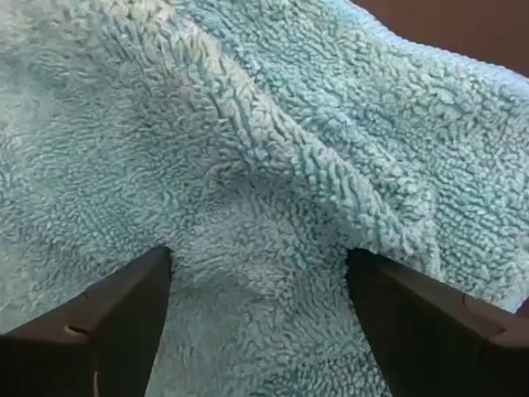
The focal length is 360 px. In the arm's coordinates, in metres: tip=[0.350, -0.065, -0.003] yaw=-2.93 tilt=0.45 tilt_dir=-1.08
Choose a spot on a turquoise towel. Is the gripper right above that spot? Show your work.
Turquoise towel: at (241, 131)
Spot straight below the gripper: (264, 260)
Error right in the image ≈ -0.006 m
Error up in the image ≈ 0.036 m
Image right, in the arm's axes = (cos(yaw), sin(yaw)) = (cos(-2.93), sin(-2.93)) = (-0.978, -0.210)
Image up, in the arm's axes = (-sin(yaw), cos(yaw)) = (0.210, -0.978)
Move = error right × image right + error up × image up = -0.006 × (-0.978, -0.210) + 0.036 × (0.210, -0.978) = (0.013, -0.034) m
Goal = tip + move = (0.350, -0.065) + (0.013, -0.034) = (0.363, -0.099) m
Length of the move = √(0.013² + (-0.034)²) = 0.036 m
Lined up (within 0.02 m)? 0.036 ≥ 0.02, so no
